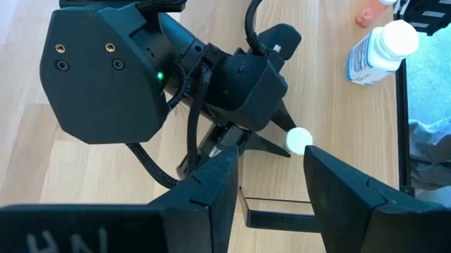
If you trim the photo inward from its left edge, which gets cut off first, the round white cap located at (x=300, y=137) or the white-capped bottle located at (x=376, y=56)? the round white cap
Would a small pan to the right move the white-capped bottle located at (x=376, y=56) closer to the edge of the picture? no
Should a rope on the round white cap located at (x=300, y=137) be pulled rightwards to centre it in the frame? no
